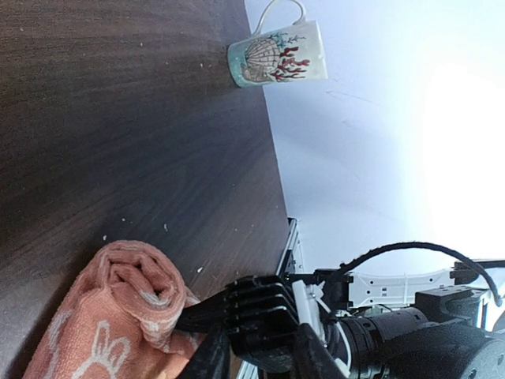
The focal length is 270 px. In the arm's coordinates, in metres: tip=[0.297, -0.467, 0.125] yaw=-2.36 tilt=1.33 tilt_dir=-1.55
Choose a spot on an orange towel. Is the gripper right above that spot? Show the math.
Orange towel: pixel (111, 329)
Spot straight below the gripper: (262, 334)
Error right in the image: about 0.009 m, ignoring height (the point only appears left of the landing spot because of the viewpoint)
Error up in the image: about -0.013 m
Image right, in the arm's axes = (cos(yaw), sin(yaw)) = (cos(-2.36), sin(-2.36)) = (-0.710, -0.704)
Image up, in the arm's axes = (-sin(yaw), cos(yaw)) = (0.704, -0.710)
Move = error right * image right + error up * image up = 0.009 * (-0.710, -0.704) + (-0.013) * (0.704, -0.710) = (-0.016, 0.003) m
Target = tip + move = (0.297, -0.467) + (-0.016, 0.003) = (0.281, -0.464) m
Length of the move = sqrt((-0.016)^2 + 0.003^2) = 0.016 m
Lined up (within 0.02 m)? 0.016 < 0.02, so yes
